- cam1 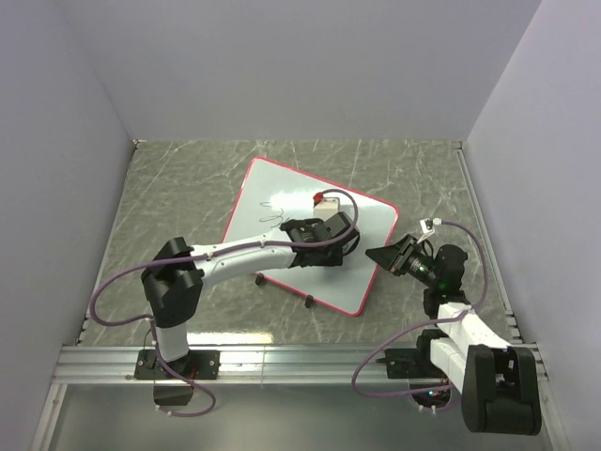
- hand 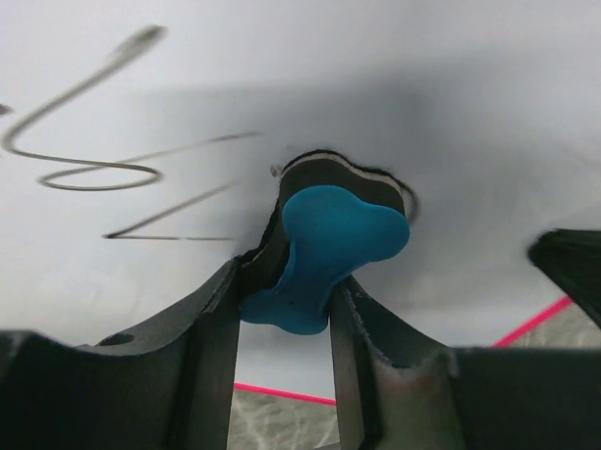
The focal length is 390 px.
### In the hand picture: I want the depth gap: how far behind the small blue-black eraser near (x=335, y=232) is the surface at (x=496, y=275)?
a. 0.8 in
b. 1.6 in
b.

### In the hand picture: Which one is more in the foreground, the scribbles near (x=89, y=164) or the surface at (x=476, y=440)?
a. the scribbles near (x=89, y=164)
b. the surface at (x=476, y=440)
b.

